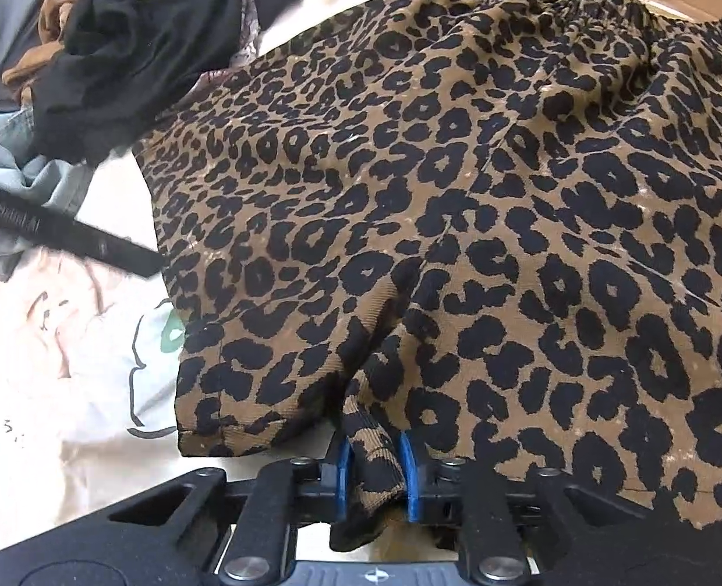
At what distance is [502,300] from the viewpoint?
17.1 cm

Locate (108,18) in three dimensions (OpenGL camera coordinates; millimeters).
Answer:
(-296, 331, -358)

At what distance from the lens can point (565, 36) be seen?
0.796 feet

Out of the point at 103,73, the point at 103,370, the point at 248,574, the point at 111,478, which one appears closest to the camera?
the point at 248,574

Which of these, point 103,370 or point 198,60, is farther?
point 198,60

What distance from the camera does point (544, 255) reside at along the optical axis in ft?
0.558

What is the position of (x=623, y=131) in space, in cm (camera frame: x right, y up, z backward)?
(14.0, 9.2, -18.9)

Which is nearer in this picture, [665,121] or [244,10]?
[665,121]

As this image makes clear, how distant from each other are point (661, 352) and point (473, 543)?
0.127 metres

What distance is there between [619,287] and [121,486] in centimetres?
27.8

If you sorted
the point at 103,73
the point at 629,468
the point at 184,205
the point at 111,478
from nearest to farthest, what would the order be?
the point at 629,468 < the point at 111,478 < the point at 184,205 < the point at 103,73

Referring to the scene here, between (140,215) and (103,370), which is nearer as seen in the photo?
(103,370)

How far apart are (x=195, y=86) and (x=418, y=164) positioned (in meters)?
0.289

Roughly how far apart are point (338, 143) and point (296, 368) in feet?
0.479

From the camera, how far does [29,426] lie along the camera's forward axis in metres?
0.271

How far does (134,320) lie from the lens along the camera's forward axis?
10.83 inches

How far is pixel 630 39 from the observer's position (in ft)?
0.746

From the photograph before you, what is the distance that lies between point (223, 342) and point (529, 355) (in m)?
0.146

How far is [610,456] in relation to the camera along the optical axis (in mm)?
129

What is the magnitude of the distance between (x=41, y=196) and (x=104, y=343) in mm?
270

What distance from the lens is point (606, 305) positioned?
0.151m

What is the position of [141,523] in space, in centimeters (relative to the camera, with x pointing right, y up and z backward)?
(-4.3, -4.3, -6.6)

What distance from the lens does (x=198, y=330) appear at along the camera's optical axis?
0.743 ft
